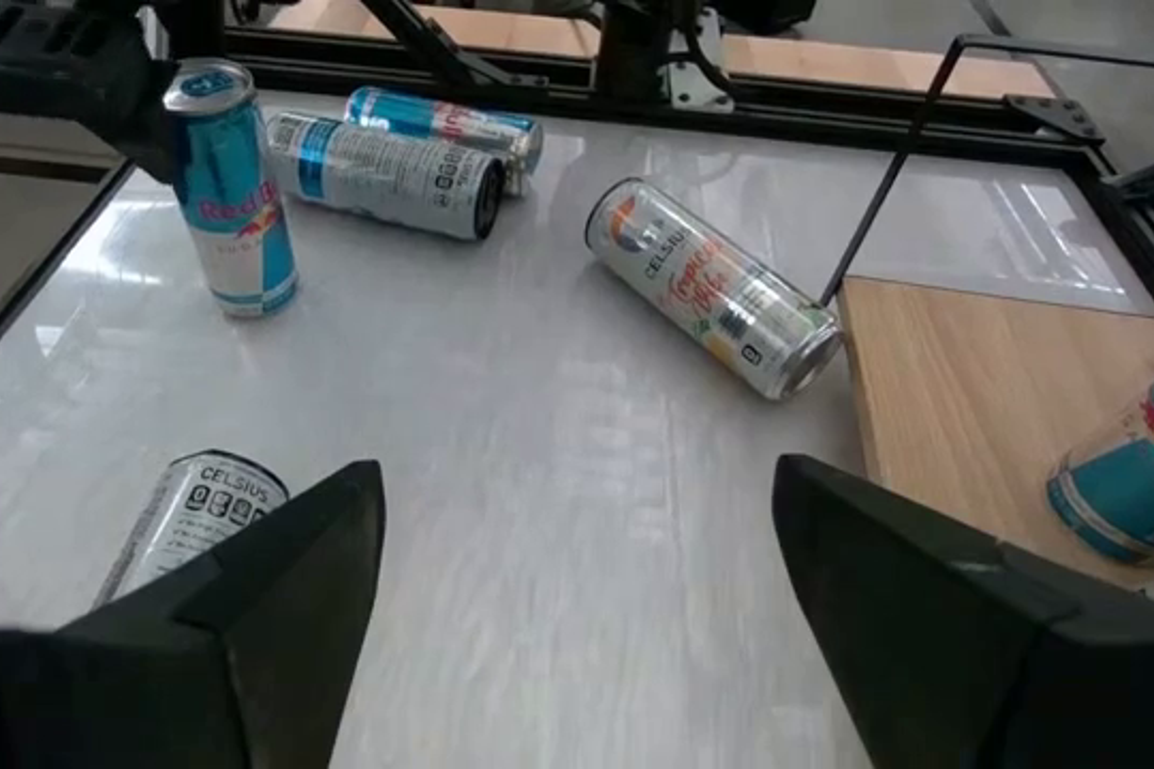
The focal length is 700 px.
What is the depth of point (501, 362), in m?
0.40
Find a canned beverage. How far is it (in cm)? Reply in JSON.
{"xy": [755, 321], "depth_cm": 36.4}
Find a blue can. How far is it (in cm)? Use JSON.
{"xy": [1125, 481], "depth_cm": 26.7}
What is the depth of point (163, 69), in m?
0.27
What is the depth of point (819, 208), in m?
0.51
